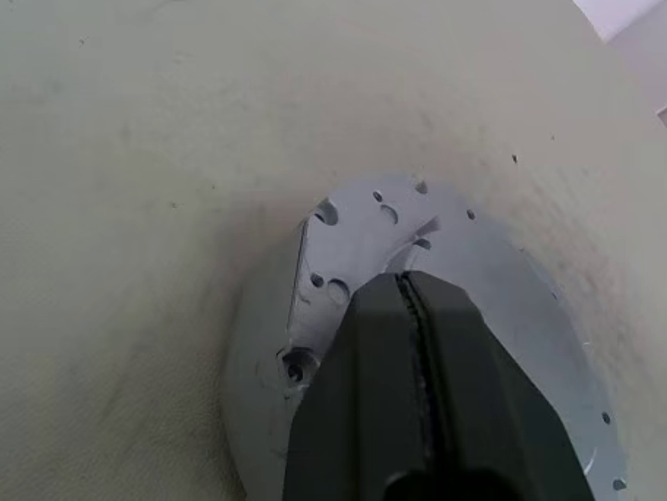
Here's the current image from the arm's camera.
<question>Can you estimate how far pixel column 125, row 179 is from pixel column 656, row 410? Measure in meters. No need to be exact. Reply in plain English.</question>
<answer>roughly 0.21 m</answer>
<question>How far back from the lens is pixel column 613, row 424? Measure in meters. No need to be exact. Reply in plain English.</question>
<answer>Roughly 0.13 m from the viewpoint.</answer>
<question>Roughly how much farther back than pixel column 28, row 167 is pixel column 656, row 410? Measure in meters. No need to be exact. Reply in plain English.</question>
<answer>About 0.11 m further away.</answer>
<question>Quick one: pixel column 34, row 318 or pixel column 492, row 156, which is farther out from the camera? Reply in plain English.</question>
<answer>Pixel column 492, row 156, by depth.</answer>
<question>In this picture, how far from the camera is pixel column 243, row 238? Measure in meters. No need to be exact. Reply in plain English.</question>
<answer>0.13 m or so.</answer>
